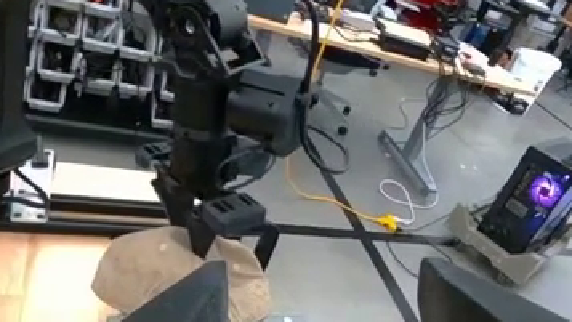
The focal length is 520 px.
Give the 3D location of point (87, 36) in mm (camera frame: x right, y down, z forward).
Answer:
(-875, -547, 2275)

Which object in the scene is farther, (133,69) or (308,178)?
(308,178)

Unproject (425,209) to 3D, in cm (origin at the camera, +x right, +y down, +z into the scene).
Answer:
(82.3, 28.9, 307.3)

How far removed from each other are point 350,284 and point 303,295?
26.4 centimetres

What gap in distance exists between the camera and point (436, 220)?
9.860 ft

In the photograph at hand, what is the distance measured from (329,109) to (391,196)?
0.964 meters

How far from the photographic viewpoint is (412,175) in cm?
329.7

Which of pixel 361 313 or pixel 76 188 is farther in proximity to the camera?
pixel 361 313

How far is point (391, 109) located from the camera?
4233 millimetres

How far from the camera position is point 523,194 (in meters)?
2.558

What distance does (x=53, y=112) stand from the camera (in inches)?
92.14

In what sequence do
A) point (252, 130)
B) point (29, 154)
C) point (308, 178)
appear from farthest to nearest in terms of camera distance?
point (308, 178), point (29, 154), point (252, 130)

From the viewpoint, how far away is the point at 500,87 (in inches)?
115.99

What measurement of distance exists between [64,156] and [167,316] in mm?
2382

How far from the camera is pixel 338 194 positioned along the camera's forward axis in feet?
9.473

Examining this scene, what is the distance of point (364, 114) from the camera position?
13.067ft

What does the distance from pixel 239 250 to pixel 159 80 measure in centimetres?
208.5

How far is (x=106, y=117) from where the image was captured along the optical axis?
2.464 m

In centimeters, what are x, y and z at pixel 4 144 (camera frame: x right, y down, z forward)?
(-36.3, -2.0, 65.4)

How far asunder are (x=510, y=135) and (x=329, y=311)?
331.8cm

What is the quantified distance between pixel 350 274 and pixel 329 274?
112mm

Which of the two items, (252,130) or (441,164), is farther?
(441,164)

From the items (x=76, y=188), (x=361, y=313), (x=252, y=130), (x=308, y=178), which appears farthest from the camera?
(x=308, y=178)
